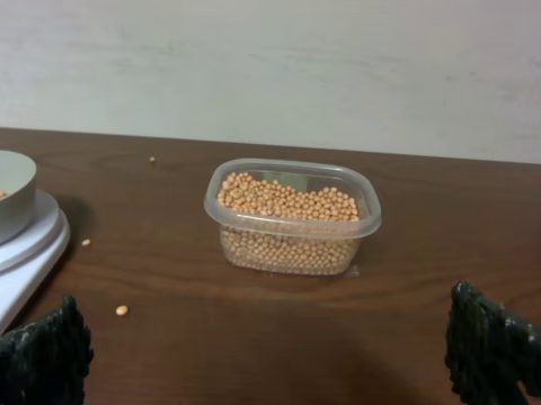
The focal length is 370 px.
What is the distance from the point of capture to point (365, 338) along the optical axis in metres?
0.30

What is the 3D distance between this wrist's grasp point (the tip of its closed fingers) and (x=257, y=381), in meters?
0.19

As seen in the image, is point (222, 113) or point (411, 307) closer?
point (411, 307)

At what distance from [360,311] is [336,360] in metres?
0.06

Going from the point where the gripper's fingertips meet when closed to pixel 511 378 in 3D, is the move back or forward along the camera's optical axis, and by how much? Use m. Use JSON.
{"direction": "back", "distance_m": 0.027}

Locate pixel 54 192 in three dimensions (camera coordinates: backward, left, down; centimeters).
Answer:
(-44.3, 26.8, -1.2)

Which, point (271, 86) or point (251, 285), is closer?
point (251, 285)

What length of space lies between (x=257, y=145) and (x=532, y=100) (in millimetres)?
443

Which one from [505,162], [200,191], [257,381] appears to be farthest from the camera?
[505,162]

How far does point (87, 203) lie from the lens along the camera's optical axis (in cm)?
43.0

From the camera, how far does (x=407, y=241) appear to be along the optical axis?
418mm

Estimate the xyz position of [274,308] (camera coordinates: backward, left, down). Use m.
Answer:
(-0.316, -0.003, 0.092)

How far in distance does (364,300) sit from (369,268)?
0.05 metres

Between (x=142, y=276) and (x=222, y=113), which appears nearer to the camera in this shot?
(x=142, y=276)

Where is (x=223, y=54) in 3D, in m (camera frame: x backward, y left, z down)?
(-0.542, 0.070, -0.222)

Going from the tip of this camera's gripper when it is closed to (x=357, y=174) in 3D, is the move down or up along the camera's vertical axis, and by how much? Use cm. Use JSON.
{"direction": "up", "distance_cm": 6.3}

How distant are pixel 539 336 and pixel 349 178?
1.059ft

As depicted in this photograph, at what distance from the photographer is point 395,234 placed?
1.407 feet

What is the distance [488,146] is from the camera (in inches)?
24.69

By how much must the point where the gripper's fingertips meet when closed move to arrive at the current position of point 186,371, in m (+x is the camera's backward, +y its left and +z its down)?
(-0.164, 0.057, 0.087)

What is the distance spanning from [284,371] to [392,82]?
0.47 m

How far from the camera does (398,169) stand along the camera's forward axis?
582mm

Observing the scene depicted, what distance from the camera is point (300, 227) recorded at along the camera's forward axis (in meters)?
0.30

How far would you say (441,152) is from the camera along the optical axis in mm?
631

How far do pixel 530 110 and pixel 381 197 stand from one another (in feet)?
1.04

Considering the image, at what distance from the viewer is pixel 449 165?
1.987ft

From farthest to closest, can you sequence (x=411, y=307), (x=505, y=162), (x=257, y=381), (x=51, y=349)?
(x=505, y=162), (x=411, y=307), (x=257, y=381), (x=51, y=349)
